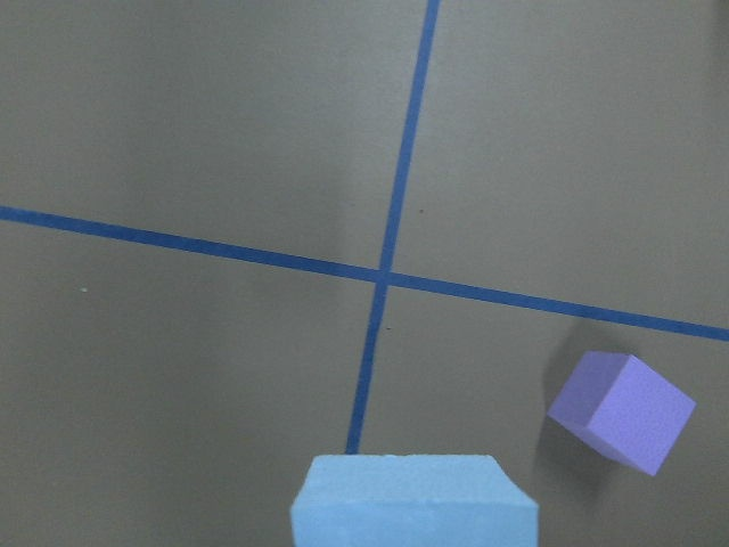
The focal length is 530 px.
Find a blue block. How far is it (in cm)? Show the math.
Pixel: (355, 500)
Edge pixels: (295, 500), (532, 500)
Size in the image = 532 − 295 = 237 px
True size ≈ 5.6 cm
Distance from the camera = focal length × true size / size in the image = 530 × 5.6 / 237 = 12.5 cm
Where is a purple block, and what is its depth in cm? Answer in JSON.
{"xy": [616, 403], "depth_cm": 36.1}
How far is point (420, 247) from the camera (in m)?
0.415
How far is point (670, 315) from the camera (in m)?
0.439
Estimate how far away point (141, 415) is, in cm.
37.6
